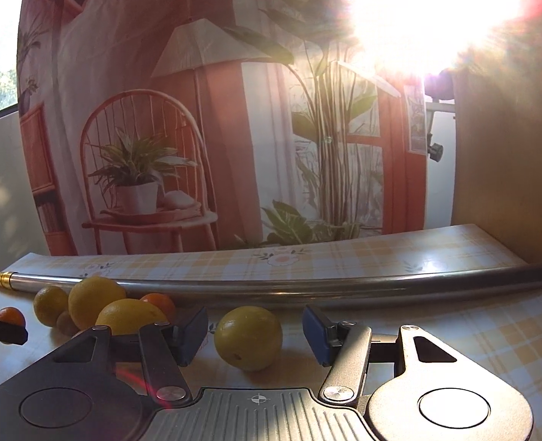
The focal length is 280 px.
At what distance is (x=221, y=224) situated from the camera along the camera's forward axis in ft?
2.293

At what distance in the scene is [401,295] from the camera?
0.726 ft

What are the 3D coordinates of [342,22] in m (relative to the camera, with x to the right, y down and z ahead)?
(0.156, -0.421, 0.481)

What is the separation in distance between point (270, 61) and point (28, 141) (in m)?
0.852

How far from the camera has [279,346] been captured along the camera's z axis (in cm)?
17.7

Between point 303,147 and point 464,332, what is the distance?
48.9 cm

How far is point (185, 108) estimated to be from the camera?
1.981ft

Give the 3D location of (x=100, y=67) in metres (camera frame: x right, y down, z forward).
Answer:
(-0.447, -0.425, 0.586)

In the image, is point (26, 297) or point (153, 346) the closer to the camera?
point (153, 346)

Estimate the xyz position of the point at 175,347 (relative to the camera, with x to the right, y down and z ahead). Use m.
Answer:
(-0.032, 0.043, 0.087)

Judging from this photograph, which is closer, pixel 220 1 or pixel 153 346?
pixel 153 346

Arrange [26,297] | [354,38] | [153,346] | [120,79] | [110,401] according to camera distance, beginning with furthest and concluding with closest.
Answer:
[120,79] → [354,38] → [26,297] → [153,346] → [110,401]

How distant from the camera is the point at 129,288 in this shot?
0.255 m

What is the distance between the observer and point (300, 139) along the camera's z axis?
590 mm

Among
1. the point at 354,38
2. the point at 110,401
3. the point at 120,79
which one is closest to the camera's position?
the point at 110,401

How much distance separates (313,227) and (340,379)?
593mm

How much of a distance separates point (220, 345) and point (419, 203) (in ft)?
1.815

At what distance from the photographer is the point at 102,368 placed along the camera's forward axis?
0.185ft

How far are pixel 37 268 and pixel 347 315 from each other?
0.531m

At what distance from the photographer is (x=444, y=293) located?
21.4 centimetres

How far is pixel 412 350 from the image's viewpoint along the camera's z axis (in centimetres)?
7.1

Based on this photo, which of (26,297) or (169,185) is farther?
(169,185)

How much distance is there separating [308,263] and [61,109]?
83.9 cm
